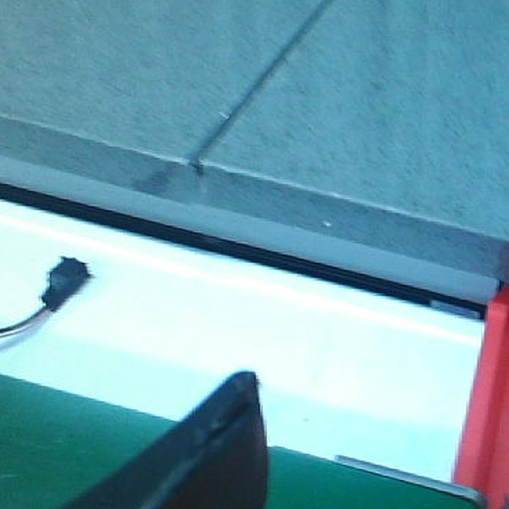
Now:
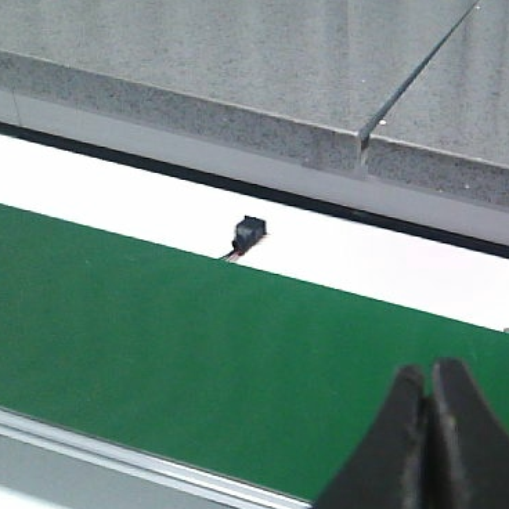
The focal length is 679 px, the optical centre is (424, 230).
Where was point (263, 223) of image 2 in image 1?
[85, 266]
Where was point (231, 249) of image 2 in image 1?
[42, 306]
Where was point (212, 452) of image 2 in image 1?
out of view
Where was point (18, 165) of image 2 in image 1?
out of view
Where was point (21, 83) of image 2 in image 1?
out of view
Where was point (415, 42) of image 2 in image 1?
[291, 6]
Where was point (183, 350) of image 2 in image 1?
out of view
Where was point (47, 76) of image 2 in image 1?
out of view
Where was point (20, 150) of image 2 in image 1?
out of view
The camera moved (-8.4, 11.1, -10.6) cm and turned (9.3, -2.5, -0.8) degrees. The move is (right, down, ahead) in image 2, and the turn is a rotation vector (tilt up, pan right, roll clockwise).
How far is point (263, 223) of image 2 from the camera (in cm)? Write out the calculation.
In image 1: (85, 266)
Lens distortion: small
Without the rotation = (85, 266) rotated by (-9.3, 2.5, 0.8) degrees = (113, 372)
Parallax in x = 113 - 263 = -150 px
Pixels from centre = 113 - 424 = -311 px
Depth = (focal length * move right - pixels from centre * move ahead) / parallax = (679 * (-8.4) - (-311) * (-10.6)) / (-150) = (-5703.6 - 3296.6) / (-150) = -9000.2 / (-150) = 60.0 cm
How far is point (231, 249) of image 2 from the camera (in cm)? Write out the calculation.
In image 1: (42, 306)
Lens distortion: small
Without the rotation = (42, 306) rotated by (-9.3, 2.5, 0.8) degrees = (67, 412)
Parallax in x = 67 - 231 = -164 px
Pixels from centre = 67 - 424 = -357 px
Depth = (focal length * move right - pixels from centre * move ahead) / parallax = (679 * (-8.4) - (-357) * (-10.6)) / (-164) = (-5703.6 - 3784.2) / (-164) = -9487.8 / (-164) = 57.9 cm
